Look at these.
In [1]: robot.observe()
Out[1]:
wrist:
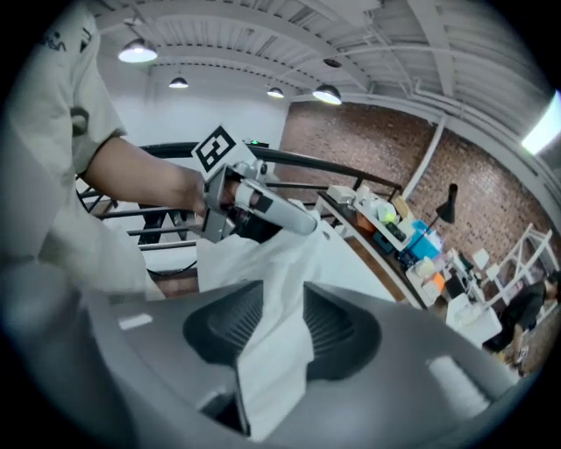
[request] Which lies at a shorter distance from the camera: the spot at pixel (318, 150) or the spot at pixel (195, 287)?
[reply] spot at pixel (195, 287)
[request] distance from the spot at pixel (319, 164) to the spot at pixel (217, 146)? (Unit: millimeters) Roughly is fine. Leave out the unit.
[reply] 939
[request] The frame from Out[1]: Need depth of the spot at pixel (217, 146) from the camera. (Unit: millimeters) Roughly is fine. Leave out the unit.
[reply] 141
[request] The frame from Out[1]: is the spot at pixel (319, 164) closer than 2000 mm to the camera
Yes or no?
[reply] Yes.
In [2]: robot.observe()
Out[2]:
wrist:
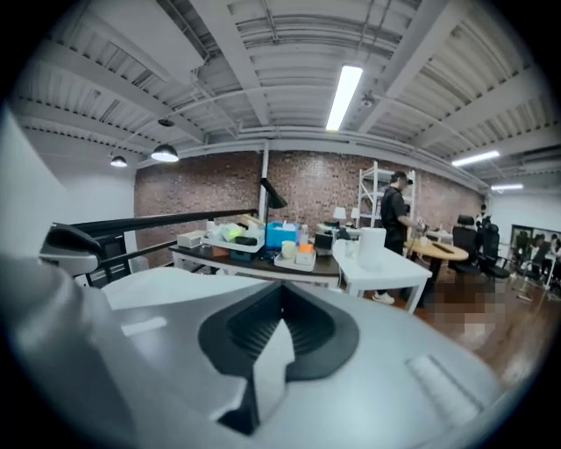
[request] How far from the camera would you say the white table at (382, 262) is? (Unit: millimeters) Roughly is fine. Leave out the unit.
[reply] 737
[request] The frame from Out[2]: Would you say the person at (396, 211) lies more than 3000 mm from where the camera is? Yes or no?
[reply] No.
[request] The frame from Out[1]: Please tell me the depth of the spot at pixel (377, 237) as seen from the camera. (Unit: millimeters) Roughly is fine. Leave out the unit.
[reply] 662
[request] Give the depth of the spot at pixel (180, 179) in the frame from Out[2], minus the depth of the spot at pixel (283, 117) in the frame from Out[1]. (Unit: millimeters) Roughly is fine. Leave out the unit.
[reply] -1750
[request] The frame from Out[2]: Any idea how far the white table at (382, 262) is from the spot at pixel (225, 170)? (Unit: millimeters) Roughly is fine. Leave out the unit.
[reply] 3447
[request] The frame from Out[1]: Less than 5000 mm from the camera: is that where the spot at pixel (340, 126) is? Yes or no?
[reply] Yes.
